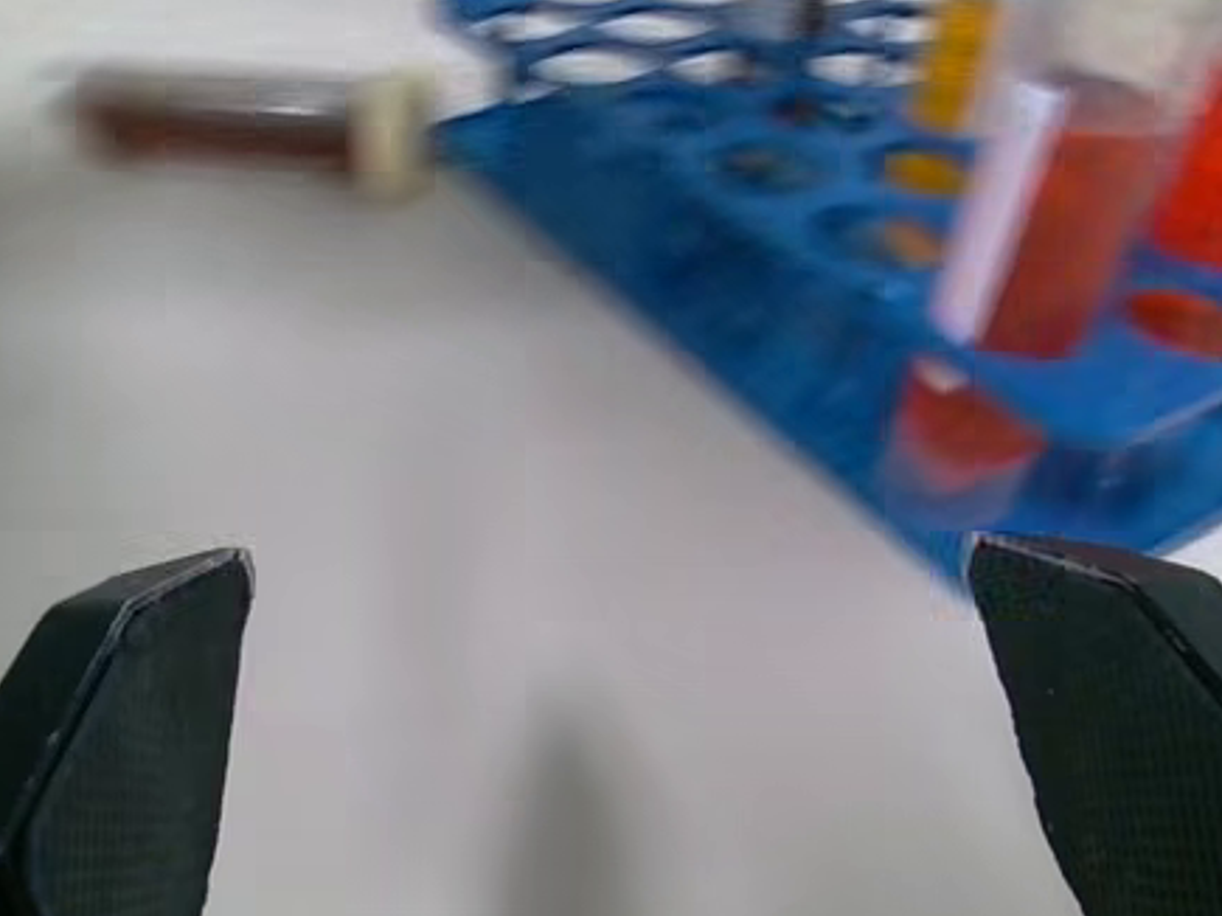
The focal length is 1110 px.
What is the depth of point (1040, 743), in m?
0.091
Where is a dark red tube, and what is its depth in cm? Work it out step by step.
Location: (231, 110)
Edges: (79, 128), (430, 135)
Size in pixels = √((430 - 79)² + (135 - 128)²) = 351 px
Physical size ≈ 10.3 cm
Distance from the camera = focal length × physical size / size in pixels = 1110 × 10.3 / 351 = 32.6 cm
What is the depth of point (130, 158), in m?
0.330
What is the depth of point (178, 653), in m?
0.084
